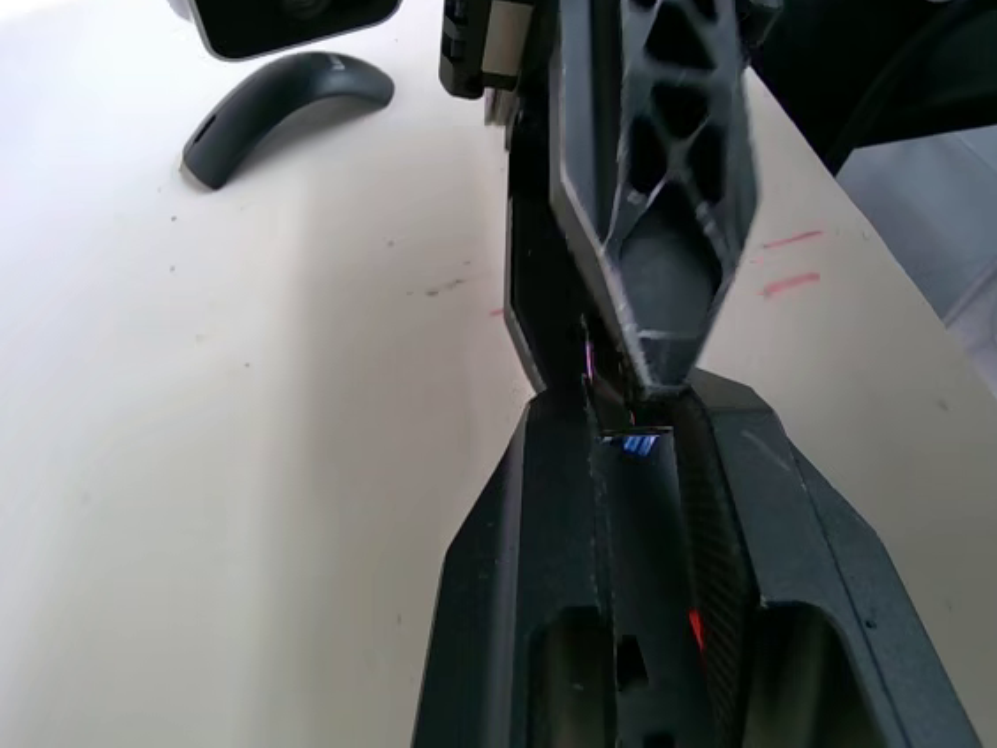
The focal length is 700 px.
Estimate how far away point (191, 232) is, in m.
0.318
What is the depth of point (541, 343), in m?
0.131
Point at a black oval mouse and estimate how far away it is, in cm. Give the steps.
Pixel: (296, 80)
Edge pixels: (185, 155), (368, 65)
Size in the image = √((368 - 185)² + (155 - 65)²) = 204 px
Real size ≈ 10.1 cm
Distance from the camera = focal length · real size / size in the image = 700 · 10.1 / 204 = 34.7 cm
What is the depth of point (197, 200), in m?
0.335
